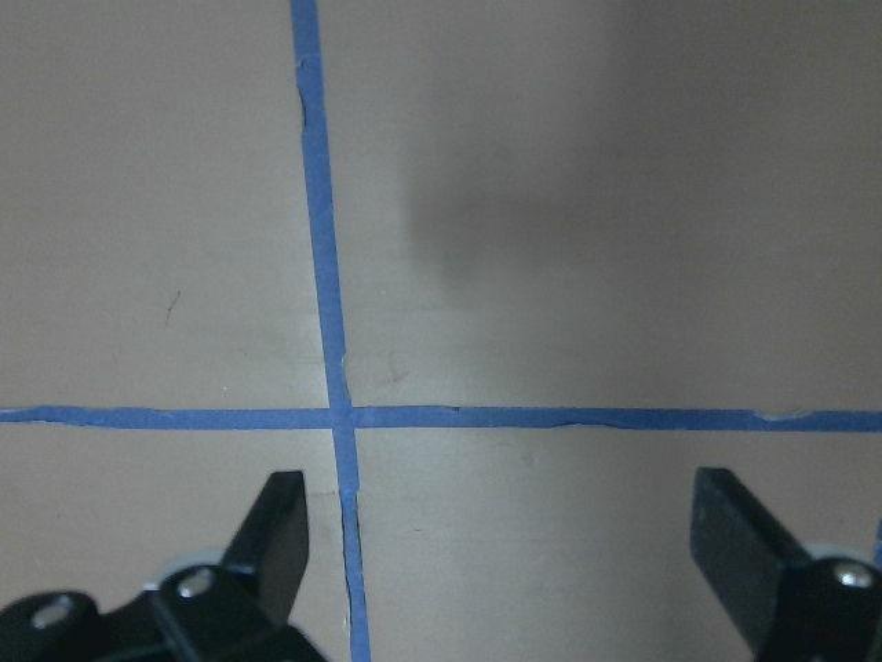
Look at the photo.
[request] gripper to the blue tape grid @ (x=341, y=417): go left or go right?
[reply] left
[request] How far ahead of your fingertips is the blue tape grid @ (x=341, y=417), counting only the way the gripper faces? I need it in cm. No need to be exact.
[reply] ~12 centimeters
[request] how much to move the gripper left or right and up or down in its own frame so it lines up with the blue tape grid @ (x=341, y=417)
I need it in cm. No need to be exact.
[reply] left: 6 centimeters; down: 3 centimeters
